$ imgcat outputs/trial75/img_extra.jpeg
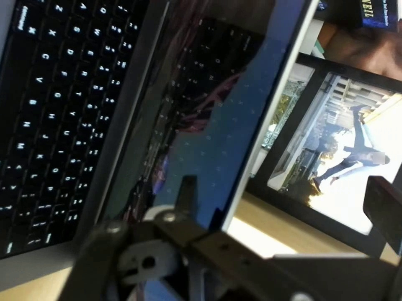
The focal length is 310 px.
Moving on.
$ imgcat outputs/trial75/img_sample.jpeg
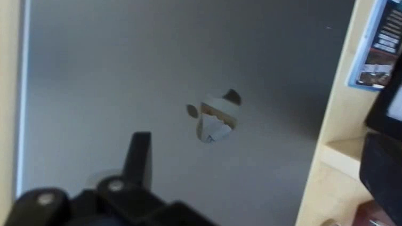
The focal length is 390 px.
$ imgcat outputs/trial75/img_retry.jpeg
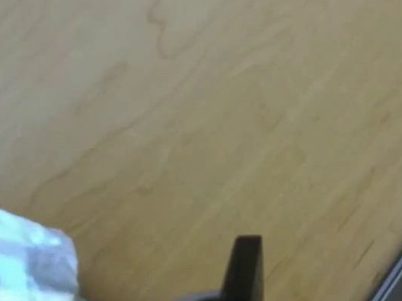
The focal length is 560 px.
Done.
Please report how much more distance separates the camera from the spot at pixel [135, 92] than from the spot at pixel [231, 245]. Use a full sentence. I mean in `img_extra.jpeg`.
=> The distance from the camera to the spot at pixel [135, 92] minus the distance to the spot at pixel [231, 245] comes out to 234 millimeters.
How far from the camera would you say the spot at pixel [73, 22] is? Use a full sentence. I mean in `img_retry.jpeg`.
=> Along the camera's viewing axis, the spot at pixel [73, 22] is 291 millimeters out.
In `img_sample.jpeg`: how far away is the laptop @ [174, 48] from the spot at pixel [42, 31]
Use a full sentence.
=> The segment joining the spot at pixel [42, 31] and the laptop @ [174, 48] has a length of 77 millimeters.
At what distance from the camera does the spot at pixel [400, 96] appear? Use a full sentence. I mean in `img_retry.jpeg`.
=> The range from the camera to the spot at pixel [400, 96] is 341 millimeters.
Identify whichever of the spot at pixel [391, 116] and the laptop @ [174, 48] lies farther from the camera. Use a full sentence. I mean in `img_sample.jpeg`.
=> Of the spot at pixel [391, 116] and the laptop @ [174, 48], the one sitting further away is the spot at pixel [391, 116].
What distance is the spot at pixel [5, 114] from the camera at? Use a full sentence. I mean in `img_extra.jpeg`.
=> The scene depth at the spot at pixel [5, 114] is 241 millimeters.
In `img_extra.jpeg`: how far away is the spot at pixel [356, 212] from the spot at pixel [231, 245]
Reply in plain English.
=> Straight-line distance, the spot at pixel [231, 245] to the spot at pixel [356, 212]: 249 millimeters.
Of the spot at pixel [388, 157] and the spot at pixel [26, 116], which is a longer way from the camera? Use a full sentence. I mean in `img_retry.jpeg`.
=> Of the spot at pixel [388, 157] and the spot at pixel [26, 116], the one with the larger depth is the spot at pixel [388, 157].
